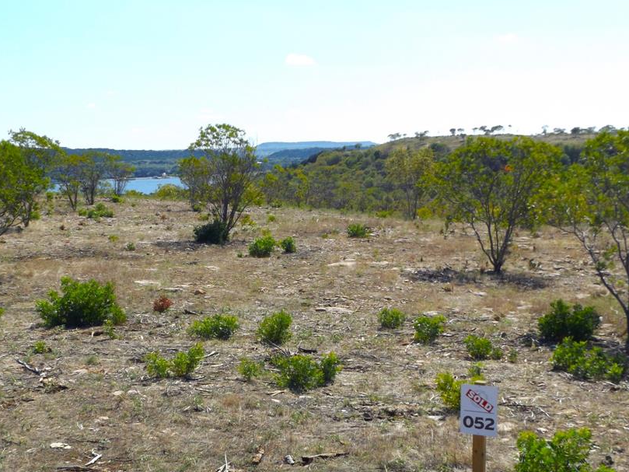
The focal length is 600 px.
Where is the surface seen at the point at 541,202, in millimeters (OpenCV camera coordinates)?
(5258, -766, 14401)

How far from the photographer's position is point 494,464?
17.0 feet

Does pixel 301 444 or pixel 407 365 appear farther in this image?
pixel 407 365

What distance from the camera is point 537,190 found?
1509 cm

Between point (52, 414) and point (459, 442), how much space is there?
405cm

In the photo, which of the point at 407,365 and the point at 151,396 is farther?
the point at 407,365

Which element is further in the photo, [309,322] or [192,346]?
[309,322]

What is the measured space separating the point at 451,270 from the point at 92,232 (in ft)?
42.4

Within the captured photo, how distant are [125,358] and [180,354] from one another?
113 cm

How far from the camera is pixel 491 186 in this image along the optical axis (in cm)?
1542

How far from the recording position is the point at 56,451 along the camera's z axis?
5.23m

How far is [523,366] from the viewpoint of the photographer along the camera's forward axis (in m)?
8.11

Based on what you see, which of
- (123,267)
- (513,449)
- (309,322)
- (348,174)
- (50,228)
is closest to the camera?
(513,449)

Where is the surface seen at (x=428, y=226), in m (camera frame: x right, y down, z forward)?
(4.39, -0.35, 23.81)

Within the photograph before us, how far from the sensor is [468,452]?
5.29m

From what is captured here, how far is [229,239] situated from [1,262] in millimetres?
7340

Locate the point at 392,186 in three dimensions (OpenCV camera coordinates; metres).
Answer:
(6.29, -4.02, 49.82)

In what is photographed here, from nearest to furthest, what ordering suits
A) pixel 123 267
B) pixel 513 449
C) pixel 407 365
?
1. pixel 513 449
2. pixel 407 365
3. pixel 123 267

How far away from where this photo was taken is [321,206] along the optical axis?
42.5 metres

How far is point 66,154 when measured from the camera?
25651mm

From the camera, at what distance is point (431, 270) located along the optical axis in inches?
609

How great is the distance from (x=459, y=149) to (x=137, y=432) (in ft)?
38.8

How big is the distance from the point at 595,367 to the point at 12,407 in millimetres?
6779
